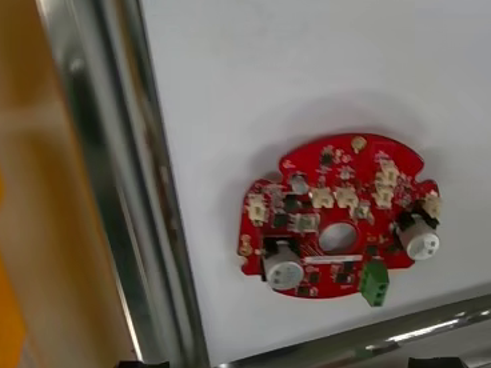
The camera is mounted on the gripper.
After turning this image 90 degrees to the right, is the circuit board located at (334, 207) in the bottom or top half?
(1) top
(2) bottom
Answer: 2
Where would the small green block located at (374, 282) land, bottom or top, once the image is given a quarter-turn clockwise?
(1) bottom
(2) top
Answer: 1
